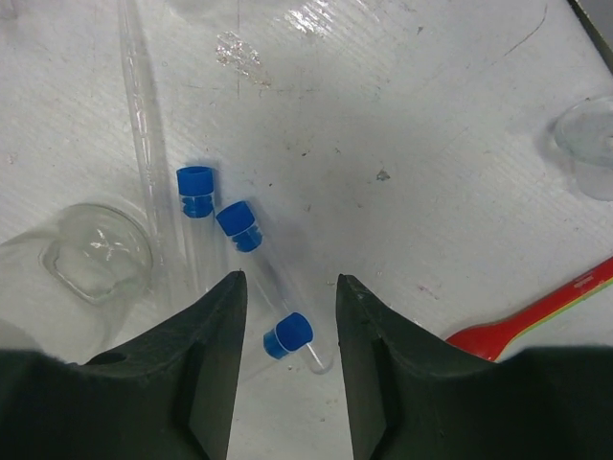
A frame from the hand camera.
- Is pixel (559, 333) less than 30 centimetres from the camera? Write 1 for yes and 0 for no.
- 1
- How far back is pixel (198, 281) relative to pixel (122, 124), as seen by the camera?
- 2.4 centimetres
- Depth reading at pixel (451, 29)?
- 14.2 centimetres
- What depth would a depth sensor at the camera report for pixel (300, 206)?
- 16.2 centimetres
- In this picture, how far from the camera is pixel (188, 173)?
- 14.8 centimetres
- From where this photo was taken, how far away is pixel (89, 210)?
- 15.6 centimetres
